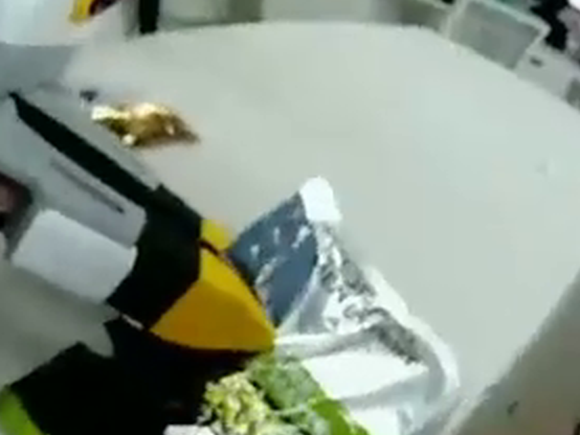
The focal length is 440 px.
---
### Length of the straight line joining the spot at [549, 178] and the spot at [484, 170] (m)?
0.109 m

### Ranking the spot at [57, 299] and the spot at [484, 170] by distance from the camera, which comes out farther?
the spot at [484, 170]

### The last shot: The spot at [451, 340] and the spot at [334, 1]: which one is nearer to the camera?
the spot at [451, 340]

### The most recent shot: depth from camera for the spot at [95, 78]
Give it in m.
0.368 m

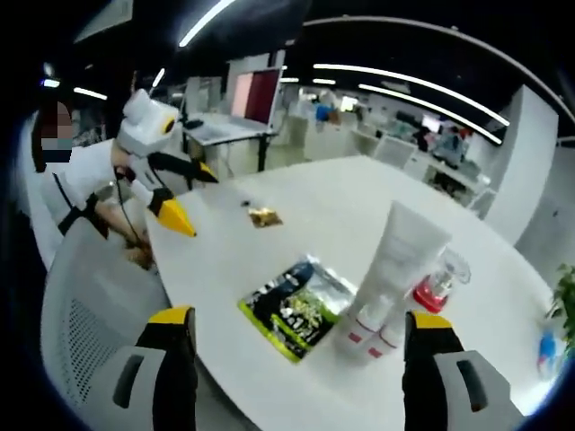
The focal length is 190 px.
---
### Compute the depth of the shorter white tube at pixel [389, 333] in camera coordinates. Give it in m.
0.142 m

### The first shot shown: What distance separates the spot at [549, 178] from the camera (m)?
0.407 m

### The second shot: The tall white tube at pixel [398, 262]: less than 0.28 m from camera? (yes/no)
yes

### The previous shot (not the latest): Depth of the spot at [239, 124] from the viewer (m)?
0.324 m

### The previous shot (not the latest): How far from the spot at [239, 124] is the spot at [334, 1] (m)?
2.579 m

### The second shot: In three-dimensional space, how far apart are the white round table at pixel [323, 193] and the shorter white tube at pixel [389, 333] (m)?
0.469 m

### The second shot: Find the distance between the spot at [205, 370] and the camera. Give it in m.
0.163 m

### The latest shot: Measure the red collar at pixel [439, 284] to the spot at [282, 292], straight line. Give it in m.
0.213 m

